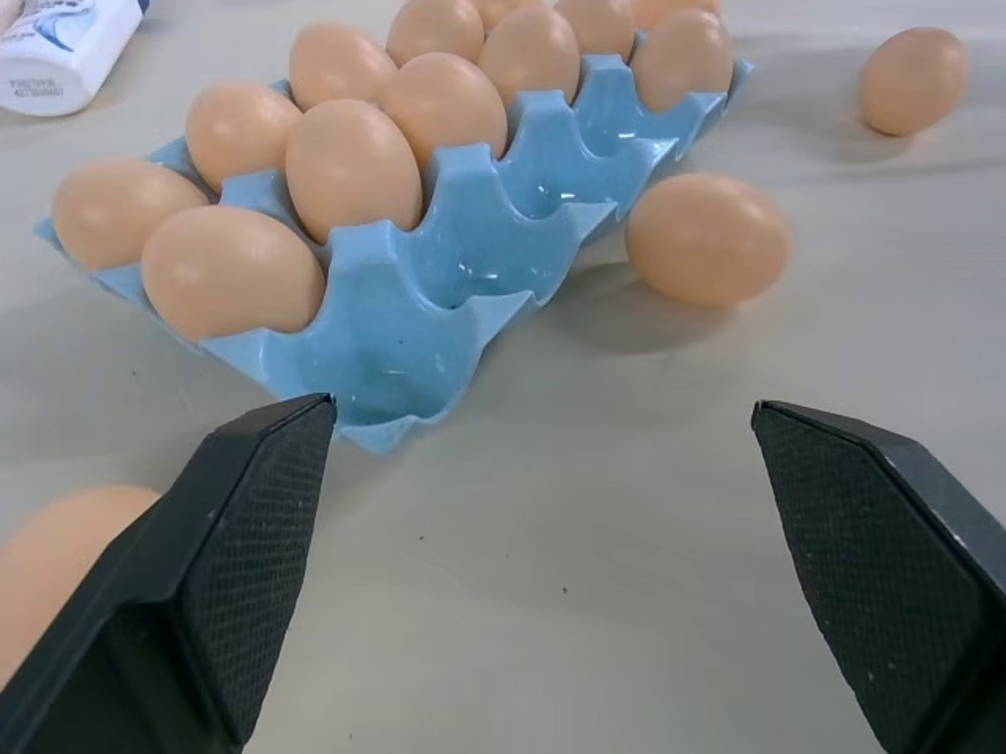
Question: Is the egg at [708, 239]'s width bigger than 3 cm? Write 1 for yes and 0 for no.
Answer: 1

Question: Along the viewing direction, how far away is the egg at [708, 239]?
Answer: 17.9 cm

